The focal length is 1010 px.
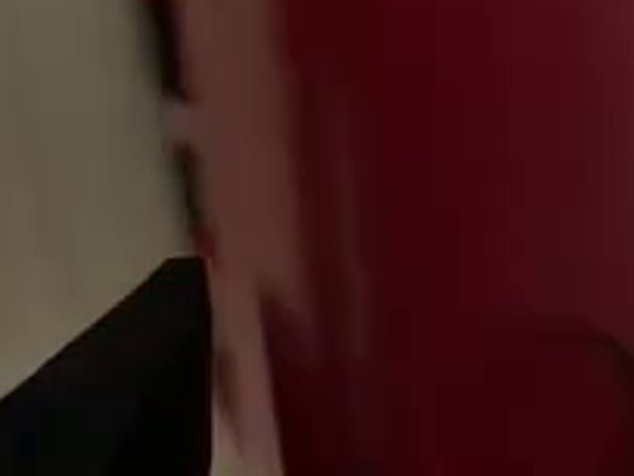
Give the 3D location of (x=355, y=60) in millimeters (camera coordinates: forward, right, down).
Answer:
(55, 2, -10)

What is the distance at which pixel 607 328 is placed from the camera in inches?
2.28

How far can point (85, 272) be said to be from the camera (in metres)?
0.265

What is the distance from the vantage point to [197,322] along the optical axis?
0.089m

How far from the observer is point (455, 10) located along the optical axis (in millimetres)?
55

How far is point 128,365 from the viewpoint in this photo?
0.078m

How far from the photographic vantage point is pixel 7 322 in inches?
10.25

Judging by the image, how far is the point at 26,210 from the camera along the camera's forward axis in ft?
0.842

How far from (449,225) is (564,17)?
0.013 m

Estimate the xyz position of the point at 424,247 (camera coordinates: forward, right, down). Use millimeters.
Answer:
(57, 6, 0)

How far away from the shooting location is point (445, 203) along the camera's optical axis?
0.057m

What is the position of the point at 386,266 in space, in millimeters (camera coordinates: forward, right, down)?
(57, 4, 1)

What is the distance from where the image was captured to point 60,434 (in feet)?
0.220
